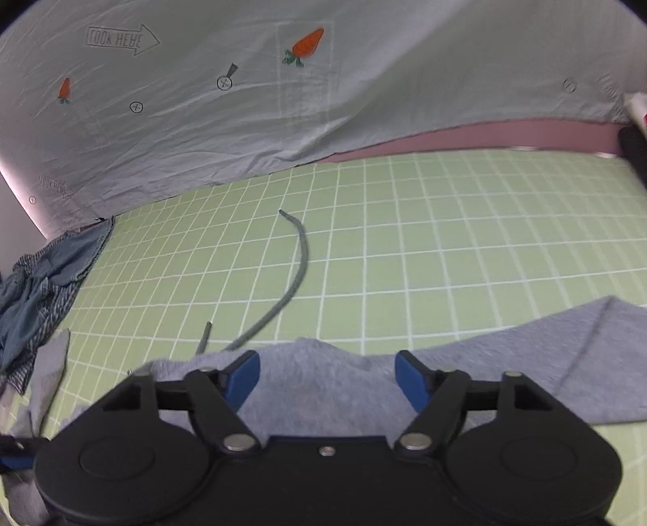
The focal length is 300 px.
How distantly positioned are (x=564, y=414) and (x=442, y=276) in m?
0.182

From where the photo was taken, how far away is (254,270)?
0.912 feet

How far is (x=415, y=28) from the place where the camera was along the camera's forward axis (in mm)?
303

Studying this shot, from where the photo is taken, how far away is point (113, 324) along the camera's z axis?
27.4 centimetres

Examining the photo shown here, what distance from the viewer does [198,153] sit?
0.449 meters

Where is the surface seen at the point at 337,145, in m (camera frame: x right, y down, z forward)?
(0.010, -0.194, 0.428)

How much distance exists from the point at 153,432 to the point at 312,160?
0.429 metres

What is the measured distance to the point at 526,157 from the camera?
0.329 m

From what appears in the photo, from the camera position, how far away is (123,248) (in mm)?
379

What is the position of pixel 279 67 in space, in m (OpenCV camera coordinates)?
(-0.075, -0.301, 0.360)

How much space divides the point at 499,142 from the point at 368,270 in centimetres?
33.6

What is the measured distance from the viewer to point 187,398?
2.94 inches

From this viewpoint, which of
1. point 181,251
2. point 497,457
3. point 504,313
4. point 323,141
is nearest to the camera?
point 497,457

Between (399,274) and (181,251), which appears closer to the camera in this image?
(399,274)

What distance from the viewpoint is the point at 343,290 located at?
240mm

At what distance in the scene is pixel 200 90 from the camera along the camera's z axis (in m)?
0.379

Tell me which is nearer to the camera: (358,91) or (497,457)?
(497,457)

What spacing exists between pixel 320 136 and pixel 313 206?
0.528 ft

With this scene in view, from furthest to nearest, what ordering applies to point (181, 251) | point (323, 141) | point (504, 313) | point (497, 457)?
1. point (323, 141)
2. point (181, 251)
3. point (504, 313)
4. point (497, 457)

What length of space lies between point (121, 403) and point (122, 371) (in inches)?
8.82

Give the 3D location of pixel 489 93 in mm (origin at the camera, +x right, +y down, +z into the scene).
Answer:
(246, -279, 356)

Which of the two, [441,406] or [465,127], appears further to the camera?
[465,127]

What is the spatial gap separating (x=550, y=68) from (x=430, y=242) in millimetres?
408
